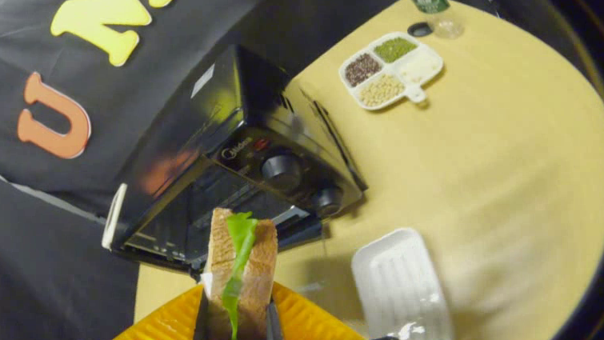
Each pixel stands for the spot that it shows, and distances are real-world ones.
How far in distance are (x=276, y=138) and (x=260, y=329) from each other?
161 mm

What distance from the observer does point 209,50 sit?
49.5 centimetres

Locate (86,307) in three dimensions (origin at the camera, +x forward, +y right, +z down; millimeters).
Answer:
(619, -835, 659)

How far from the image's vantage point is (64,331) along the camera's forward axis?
1.590 ft

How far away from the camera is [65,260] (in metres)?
0.560

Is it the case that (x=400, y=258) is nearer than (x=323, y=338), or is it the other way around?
(x=323, y=338)

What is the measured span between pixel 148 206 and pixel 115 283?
2.434 ft

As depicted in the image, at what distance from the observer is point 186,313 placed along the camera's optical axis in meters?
0.088

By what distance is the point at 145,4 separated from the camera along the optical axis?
37.2 cm

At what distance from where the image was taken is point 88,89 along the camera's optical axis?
45.5cm

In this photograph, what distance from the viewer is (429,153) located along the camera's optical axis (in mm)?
289

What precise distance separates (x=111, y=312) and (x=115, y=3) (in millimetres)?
1248

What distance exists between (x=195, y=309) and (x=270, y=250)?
0.049 metres

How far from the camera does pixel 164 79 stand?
512mm

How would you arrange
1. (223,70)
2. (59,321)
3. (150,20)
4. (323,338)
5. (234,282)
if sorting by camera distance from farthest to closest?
(59,321)
(150,20)
(223,70)
(234,282)
(323,338)

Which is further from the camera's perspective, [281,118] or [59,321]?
[59,321]

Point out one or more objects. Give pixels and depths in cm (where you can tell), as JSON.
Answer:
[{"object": "tray", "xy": [402, 290], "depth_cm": 22.2}, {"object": "table", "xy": [500, 162]}, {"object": "sandwich", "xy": [240, 266], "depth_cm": 11.2}, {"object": "oven", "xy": [235, 146], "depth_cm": 20.5}]

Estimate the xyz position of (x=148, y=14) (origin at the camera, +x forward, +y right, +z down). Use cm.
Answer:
(39.3, -30.2, -40.9)
